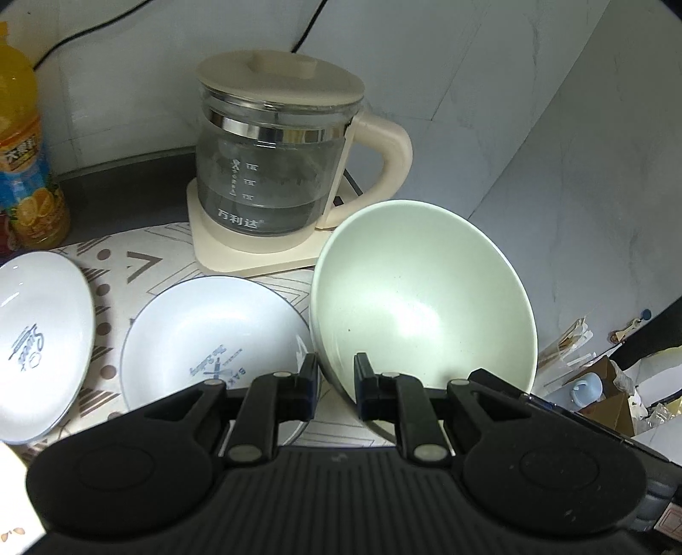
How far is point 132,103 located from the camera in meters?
0.27

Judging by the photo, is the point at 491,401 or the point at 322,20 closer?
the point at 491,401

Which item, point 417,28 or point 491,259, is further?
point 417,28

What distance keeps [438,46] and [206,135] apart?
15.32 inches

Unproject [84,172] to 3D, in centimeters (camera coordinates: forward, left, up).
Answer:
(28.9, 32.5, 14.2)

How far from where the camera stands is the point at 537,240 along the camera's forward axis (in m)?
0.74

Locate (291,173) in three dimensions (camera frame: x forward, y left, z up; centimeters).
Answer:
(25.2, 3.9, 9.2)

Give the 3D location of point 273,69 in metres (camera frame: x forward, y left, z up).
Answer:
(0.214, 0.053, 0.175)

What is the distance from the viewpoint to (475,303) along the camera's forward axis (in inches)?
8.03

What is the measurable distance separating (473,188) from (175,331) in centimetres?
81.6

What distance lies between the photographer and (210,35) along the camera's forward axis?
0.25 metres

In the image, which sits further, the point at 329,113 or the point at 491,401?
the point at 329,113

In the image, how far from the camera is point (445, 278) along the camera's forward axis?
8.36 inches

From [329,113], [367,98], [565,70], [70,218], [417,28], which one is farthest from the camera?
[565,70]

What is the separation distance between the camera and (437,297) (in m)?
0.22

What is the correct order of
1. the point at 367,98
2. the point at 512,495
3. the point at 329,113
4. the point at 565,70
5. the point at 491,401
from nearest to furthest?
the point at 512,495, the point at 491,401, the point at 329,113, the point at 367,98, the point at 565,70

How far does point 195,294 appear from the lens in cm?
27.1

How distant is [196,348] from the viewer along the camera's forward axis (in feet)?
0.86

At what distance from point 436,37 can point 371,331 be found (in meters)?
0.45

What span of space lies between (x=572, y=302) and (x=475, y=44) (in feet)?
2.20

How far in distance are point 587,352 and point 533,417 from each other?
66.0 centimetres

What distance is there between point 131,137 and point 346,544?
43.4cm

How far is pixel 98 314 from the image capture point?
24.9cm
